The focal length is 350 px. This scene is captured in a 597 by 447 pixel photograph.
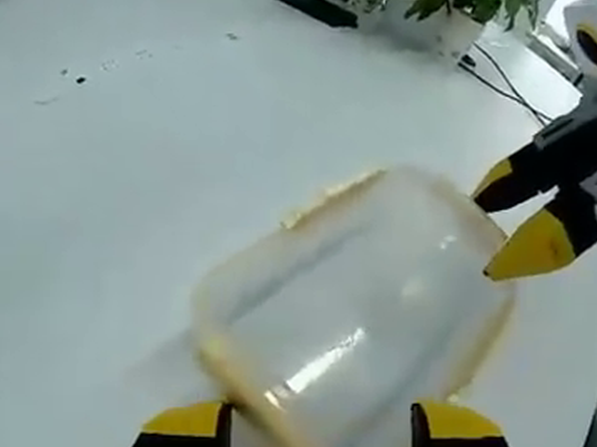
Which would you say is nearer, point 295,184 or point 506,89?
point 295,184

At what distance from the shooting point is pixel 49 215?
7.84 inches

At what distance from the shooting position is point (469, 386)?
0.664ft

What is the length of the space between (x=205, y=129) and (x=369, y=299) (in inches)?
7.56

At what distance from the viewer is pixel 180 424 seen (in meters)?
0.09

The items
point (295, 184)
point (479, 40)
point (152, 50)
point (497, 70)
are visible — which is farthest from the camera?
point (479, 40)

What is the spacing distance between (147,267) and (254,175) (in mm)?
109

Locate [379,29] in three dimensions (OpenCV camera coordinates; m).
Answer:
(0.147, -0.374, 0.590)

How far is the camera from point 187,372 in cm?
16.9

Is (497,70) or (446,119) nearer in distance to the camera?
(446,119)

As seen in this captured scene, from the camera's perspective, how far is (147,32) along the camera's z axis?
1.244ft

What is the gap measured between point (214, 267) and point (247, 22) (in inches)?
15.91

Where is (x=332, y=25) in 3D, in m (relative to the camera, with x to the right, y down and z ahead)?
(0.052, -0.334, 0.528)

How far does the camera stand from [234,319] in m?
0.19

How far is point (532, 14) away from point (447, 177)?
474mm

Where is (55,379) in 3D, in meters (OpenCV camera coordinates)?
(-0.133, 0.081, 0.143)

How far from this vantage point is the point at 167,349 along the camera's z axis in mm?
174

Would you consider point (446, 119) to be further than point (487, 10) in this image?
No

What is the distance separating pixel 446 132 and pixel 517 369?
0.29m

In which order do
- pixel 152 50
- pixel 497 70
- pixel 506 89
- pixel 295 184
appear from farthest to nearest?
pixel 497 70
pixel 506 89
pixel 152 50
pixel 295 184

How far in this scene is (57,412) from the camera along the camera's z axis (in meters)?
0.13

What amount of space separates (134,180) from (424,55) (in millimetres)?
557

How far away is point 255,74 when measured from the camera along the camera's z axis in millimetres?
363
